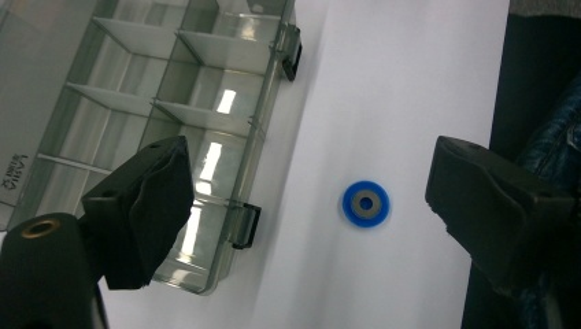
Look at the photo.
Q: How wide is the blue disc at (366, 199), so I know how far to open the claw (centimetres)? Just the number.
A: 2.9
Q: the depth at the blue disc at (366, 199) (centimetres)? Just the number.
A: 19.1
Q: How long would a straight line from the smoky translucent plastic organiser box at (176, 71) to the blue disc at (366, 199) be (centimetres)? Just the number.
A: 15.1
